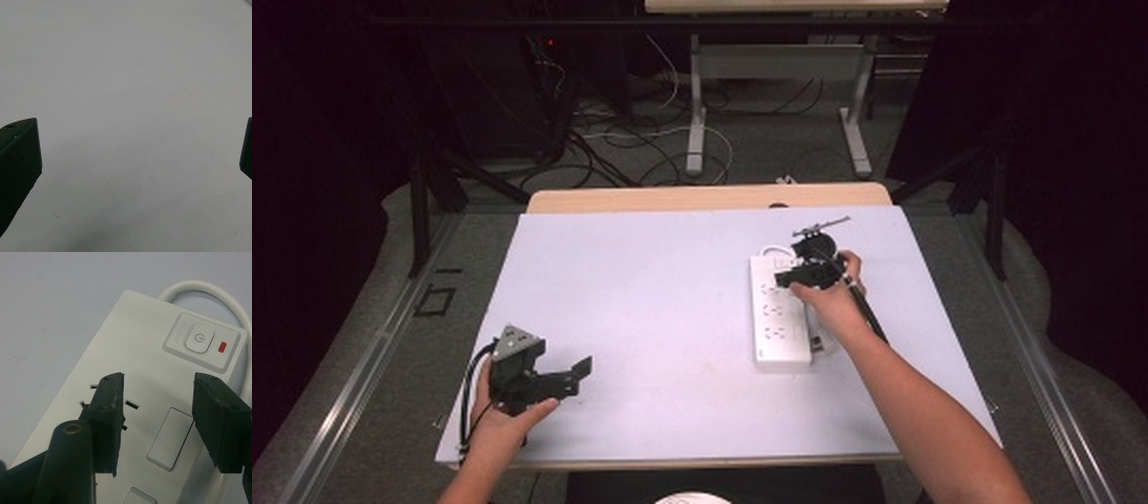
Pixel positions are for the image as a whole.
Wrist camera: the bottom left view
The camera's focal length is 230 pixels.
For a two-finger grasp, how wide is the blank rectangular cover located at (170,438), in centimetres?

1.4 cm

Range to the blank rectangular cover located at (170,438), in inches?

4.5 in

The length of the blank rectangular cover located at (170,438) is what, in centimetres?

2.9 cm

